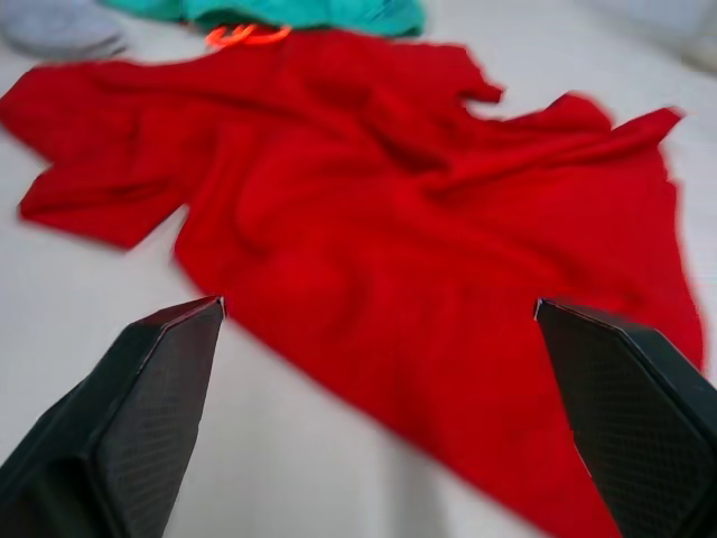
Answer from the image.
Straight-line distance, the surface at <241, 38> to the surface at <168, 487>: 0.397 meters.
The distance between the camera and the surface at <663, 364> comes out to 0.064 meters.
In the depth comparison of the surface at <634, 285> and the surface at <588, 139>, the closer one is the surface at <634, 285>.
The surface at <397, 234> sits 0.216 meters from the camera.
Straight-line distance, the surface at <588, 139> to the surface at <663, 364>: 0.287 meters.
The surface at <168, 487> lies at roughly 0.072 meters from the camera.
